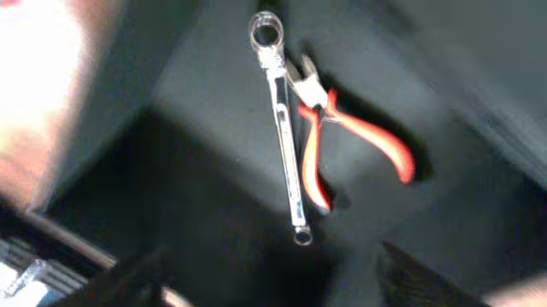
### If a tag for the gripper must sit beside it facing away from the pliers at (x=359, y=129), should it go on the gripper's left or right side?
left

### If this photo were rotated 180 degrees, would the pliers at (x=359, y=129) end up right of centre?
no

